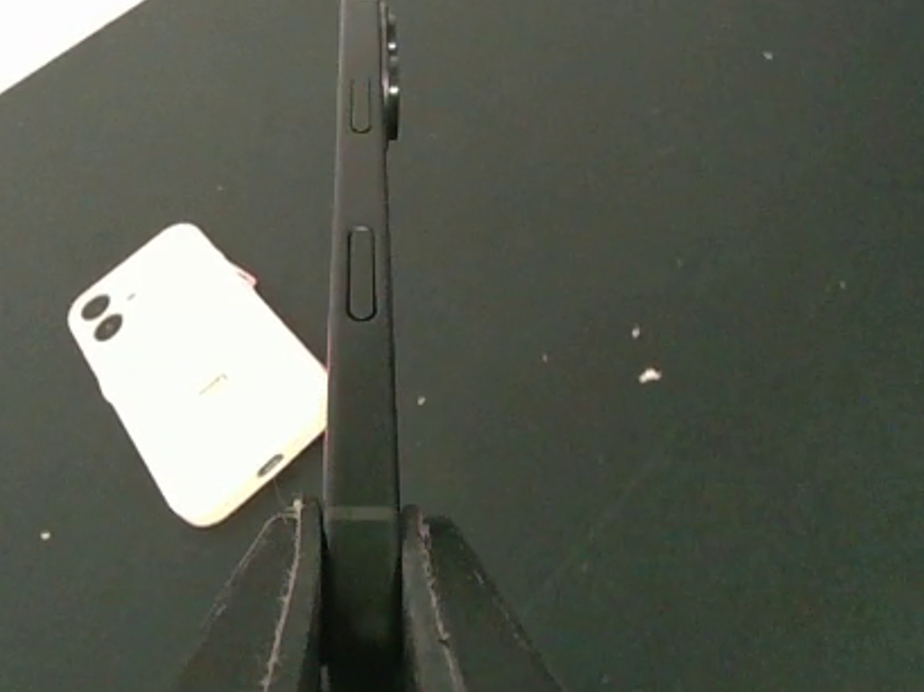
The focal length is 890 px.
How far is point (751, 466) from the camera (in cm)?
25.9
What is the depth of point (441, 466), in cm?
30.0
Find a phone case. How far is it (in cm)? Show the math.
Position in the image: (211, 385)
Edges: (124, 429), (270, 311)
Apparent size = √((270 - 124)² + (429 - 311)²) = 188 px
True size ≈ 7.5 cm
Depth = focal length × true size / apparent size = 890 × 7.5 / 188 = 35.5 cm
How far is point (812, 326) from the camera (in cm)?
27.8
